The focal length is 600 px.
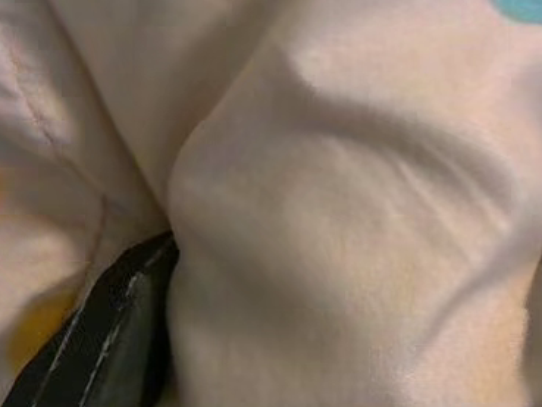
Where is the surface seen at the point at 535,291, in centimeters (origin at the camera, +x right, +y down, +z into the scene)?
(4.1, 1.4, 9.0)

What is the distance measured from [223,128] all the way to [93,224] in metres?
0.04

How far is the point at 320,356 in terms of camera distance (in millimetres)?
74

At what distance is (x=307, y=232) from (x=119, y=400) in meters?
0.03

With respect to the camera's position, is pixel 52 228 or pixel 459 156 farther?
pixel 52 228

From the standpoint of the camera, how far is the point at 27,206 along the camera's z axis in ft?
0.35

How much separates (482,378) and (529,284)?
20 millimetres

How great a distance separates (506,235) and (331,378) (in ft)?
0.11

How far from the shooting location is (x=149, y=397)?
83mm

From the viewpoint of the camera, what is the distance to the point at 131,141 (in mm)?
96

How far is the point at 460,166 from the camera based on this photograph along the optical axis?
76mm

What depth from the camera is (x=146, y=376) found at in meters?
0.08

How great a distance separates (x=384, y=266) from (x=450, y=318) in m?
0.01

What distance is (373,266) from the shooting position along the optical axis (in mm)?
73

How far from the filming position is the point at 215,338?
0.08m

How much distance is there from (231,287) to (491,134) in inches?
1.58

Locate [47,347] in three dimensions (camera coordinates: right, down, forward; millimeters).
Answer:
(-27, 18, 76)

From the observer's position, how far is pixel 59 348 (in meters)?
0.07

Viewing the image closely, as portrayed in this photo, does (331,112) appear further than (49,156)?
No

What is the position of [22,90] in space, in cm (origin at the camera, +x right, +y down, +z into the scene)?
(-3.9, -1.8, 9.8)
